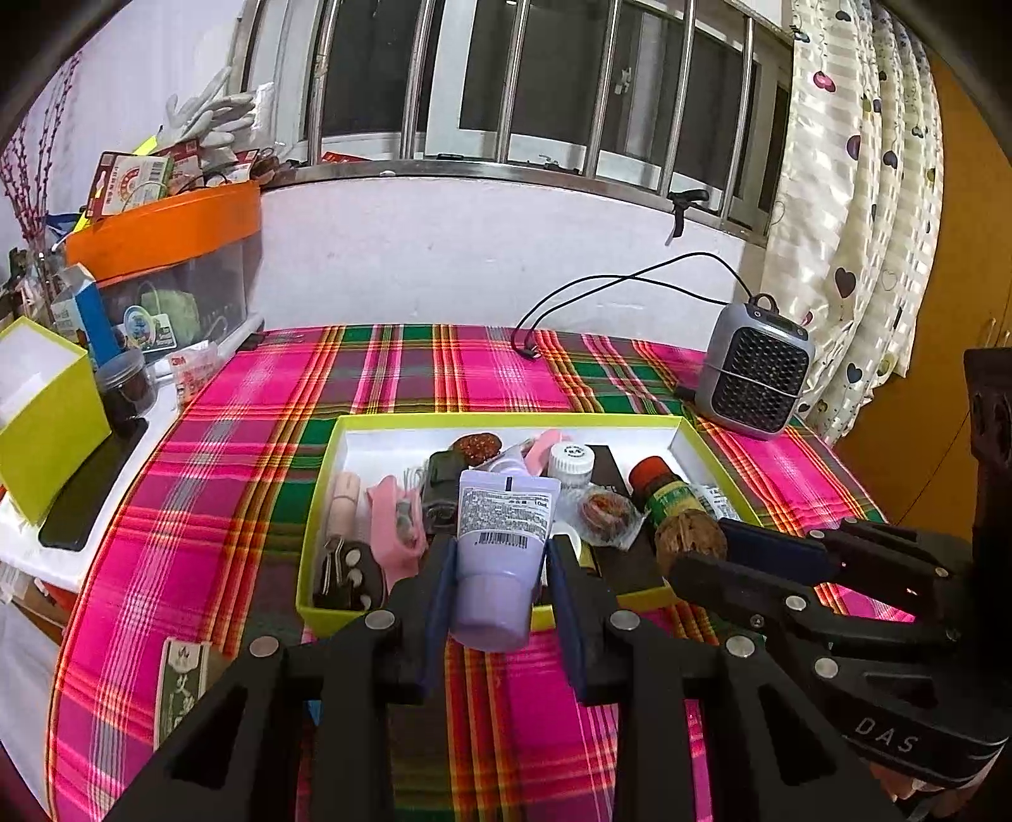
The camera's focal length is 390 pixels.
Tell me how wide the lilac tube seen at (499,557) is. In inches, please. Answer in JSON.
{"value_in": 1.0}
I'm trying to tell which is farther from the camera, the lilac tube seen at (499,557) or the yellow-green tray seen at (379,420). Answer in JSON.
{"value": "yellow-green tray"}
